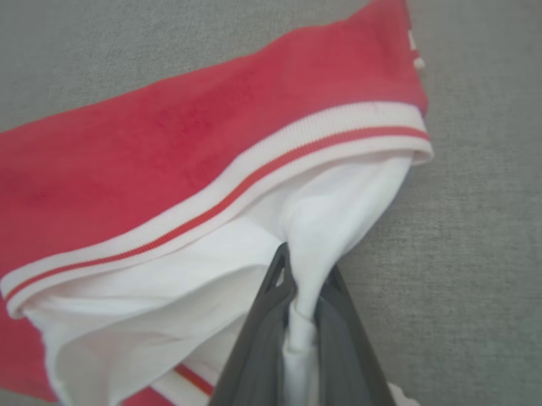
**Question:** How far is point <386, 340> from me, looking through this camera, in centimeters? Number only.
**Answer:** 8.4

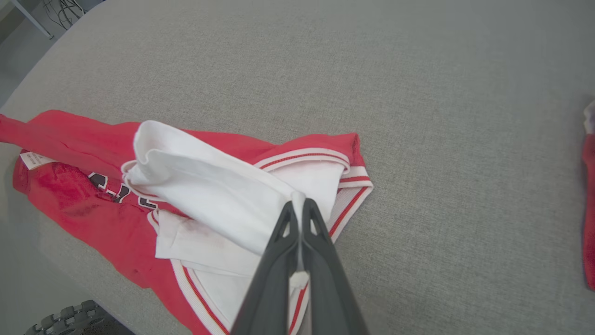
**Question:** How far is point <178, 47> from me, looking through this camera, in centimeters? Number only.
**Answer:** 29.8

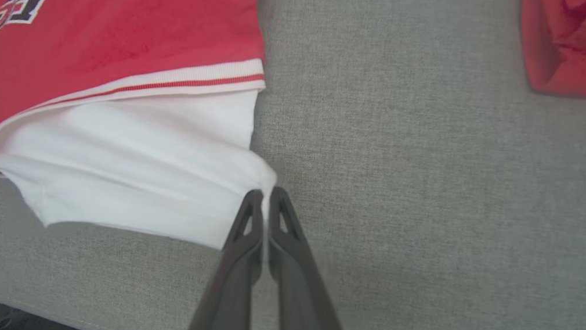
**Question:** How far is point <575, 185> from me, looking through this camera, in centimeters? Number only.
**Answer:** 14.5

